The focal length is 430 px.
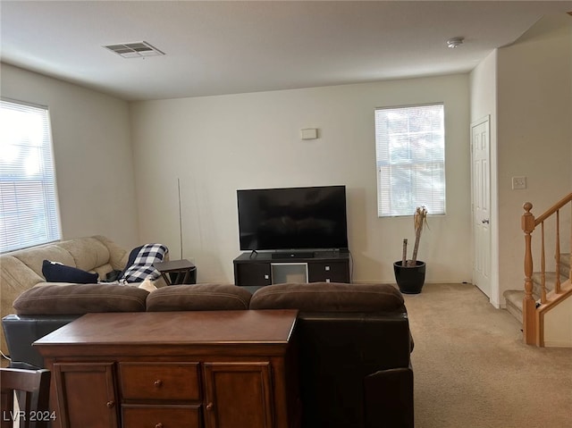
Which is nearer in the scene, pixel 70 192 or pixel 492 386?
pixel 492 386

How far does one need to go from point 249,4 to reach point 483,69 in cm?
297

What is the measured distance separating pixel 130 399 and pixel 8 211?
2.88 m

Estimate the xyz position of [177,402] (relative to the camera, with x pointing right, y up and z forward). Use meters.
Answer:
(-0.45, -0.78, 1.76)

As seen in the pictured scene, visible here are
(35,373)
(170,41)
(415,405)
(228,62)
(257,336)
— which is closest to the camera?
(35,373)

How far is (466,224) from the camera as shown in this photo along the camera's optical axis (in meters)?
5.34

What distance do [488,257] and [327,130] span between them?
2.44 metres

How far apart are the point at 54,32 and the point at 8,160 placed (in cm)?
141

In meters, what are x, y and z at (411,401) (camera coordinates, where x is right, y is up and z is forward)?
(0.59, -0.89, 2.02)

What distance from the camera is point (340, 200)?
531cm

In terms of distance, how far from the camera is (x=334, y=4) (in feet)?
9.35

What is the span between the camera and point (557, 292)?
3.44m

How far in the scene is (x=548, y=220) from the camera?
414 centimetres

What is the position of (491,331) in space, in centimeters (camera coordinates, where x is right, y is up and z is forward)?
(182, -104, 379)

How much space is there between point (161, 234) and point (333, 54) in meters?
3.50

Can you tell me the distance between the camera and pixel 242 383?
1.70 m

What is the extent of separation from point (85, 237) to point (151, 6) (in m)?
2.96

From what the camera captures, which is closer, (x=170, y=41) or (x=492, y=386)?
(x=492, y=386)

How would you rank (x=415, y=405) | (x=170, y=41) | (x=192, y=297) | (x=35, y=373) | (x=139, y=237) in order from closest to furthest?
(x=35, y=373) < (x=192, y=297) < (x=415, y=405) < (x=170, y=41) < (x=139, y=237)

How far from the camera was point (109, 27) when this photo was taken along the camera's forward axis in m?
3.02

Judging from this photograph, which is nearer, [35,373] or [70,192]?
[35,373]

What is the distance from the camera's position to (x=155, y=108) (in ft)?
19.4

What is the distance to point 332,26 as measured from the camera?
325 cm
